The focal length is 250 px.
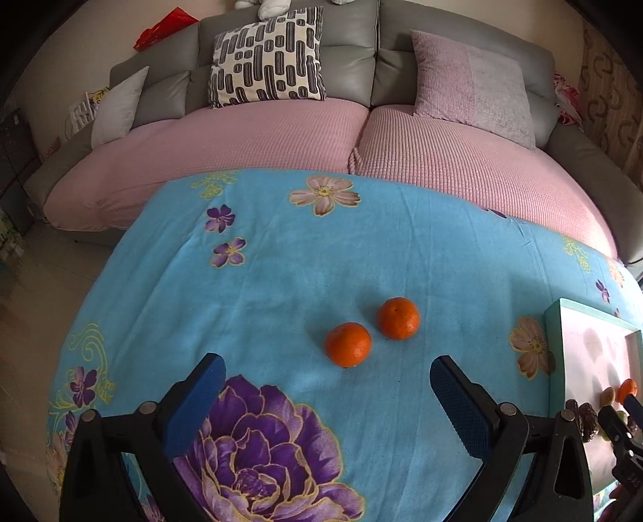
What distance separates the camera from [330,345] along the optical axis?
18.0 cm

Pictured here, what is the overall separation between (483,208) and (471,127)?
39.9 centimetres

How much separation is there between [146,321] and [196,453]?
140 mm

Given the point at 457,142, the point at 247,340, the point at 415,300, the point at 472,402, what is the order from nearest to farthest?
the point at 472,402 < the point at 247,340 < the point at 415,300 < the point at 457,142

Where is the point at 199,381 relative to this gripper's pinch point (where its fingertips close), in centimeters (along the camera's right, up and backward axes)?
(-4.8, -0.3, 5.1)

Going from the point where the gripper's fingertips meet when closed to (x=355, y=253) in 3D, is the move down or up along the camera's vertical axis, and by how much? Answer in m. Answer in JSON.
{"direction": "up", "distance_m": 0.065}

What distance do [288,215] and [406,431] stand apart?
0.254m

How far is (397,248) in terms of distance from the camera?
25.6cm

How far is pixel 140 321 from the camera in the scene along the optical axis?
0.203m

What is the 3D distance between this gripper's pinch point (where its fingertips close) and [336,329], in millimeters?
56

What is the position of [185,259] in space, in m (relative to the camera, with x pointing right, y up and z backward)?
(-0.159, 0.027, -0.247)

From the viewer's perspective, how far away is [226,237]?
0.266 metres

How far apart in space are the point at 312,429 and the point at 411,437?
0.076 meters

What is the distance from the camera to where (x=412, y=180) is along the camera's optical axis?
0.371 meters

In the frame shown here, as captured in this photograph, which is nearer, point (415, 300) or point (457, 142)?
point (415, 300)

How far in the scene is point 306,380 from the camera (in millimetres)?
182

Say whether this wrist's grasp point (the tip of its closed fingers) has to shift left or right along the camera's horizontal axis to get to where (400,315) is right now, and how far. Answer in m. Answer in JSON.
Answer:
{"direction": "right", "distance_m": 0.060}

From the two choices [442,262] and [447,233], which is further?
[447,233]

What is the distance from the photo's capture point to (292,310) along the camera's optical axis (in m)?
0.217

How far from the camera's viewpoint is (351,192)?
0.307 metres

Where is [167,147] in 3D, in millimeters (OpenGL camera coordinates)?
(-411, 354, -472)

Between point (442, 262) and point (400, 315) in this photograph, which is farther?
point (442, 262)

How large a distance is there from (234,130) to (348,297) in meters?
0.507

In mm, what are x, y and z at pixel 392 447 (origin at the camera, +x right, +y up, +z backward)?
(49, -123, -149)

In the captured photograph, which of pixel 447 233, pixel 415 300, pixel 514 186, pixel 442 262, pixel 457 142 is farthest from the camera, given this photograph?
pixel 457 142

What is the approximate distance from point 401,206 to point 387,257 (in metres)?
0.088

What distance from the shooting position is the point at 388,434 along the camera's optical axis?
0.513 feet
